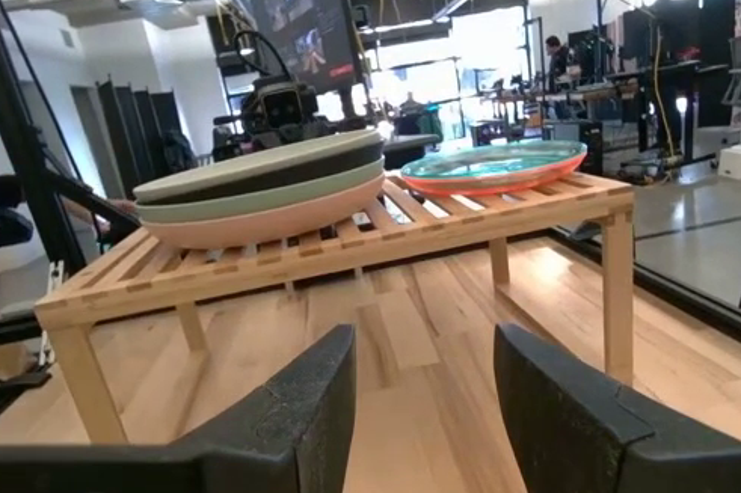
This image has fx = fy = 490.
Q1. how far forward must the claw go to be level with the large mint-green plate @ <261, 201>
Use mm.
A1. Around 218 mm.

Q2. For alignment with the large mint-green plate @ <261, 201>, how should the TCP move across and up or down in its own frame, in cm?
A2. 9.0 cm to the left, 2.2 cm down.

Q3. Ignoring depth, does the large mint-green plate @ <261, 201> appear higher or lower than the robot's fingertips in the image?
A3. Higher.

